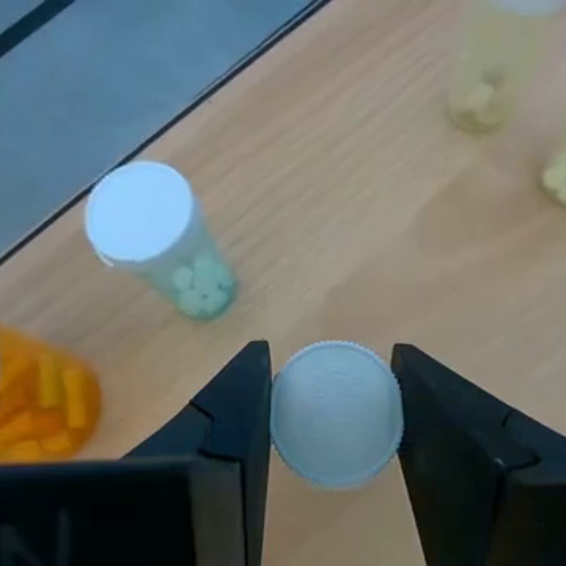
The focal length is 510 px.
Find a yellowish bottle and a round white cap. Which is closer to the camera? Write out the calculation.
Yellowish bottle: at (508, 29), depth ≈ 14.2 cm
Round white cap: at (337, 425), depth ≈ 9.6 cm
Comparison: 9.6 < 14.2
Closer to the camera: round white cap
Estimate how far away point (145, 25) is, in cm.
141.7
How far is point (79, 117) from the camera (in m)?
1.332
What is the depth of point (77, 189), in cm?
126.3
